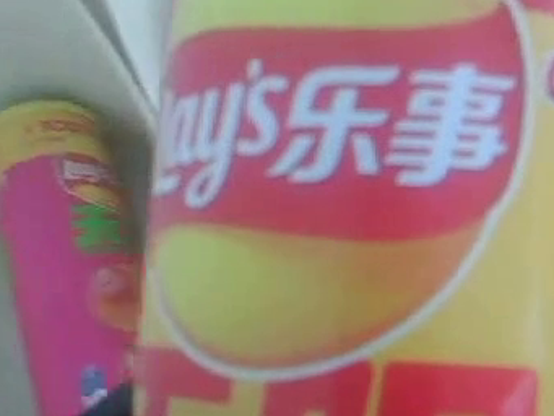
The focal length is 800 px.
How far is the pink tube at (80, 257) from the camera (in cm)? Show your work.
True span ≈ 5.3 cm
Opposite edges: (12, 273), (128, 247)
Span in the image = √((128 - 12)² + (273 - 247)²) = 119 px
Distance = focal length · true span / span in the image = 800 · 5.3 / 119 = 35.6 cm
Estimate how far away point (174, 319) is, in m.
0.083
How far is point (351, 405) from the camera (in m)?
0.073
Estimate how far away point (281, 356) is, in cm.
7.6
